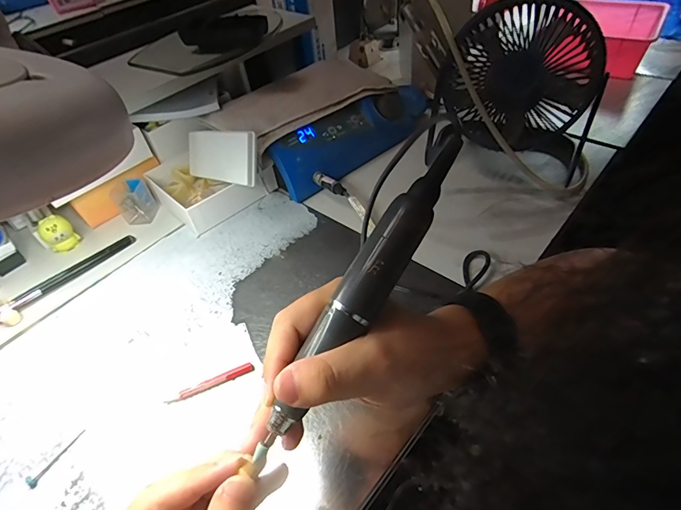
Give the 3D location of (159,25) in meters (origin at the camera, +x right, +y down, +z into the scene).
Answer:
(-0.229, -0.290, 0.508)

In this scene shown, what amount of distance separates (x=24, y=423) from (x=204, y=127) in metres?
0.383

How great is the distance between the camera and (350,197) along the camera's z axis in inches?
18.99

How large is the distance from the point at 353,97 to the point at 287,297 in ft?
0.969

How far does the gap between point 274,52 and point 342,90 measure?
247mm

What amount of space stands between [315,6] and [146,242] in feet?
1.514

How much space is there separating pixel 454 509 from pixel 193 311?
0.300m

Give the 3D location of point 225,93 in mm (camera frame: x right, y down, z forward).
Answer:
(-165, -231, 575)

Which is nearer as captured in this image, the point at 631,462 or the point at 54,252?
the point at 631,462

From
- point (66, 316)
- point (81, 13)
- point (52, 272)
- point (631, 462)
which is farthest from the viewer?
point (81, 13)

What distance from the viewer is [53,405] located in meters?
0.356

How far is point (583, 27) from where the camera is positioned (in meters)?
0.437

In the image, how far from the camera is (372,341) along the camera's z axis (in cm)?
20.9

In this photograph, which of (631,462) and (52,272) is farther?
(52,272)

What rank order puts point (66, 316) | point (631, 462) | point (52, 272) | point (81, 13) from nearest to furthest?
point (631, 462) < point (66, 316) < point (52, 272) < point (81, 13)

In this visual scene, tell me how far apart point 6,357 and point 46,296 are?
0.236ft

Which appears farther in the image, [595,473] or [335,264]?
[335,264]

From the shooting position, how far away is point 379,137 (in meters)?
0.569

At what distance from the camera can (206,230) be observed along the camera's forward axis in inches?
19.31

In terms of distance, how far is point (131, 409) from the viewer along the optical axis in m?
0.344

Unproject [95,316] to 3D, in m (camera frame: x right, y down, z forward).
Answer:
(-0.258, 0.065, 0.423)

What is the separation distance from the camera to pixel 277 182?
0.537m

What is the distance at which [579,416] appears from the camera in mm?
331
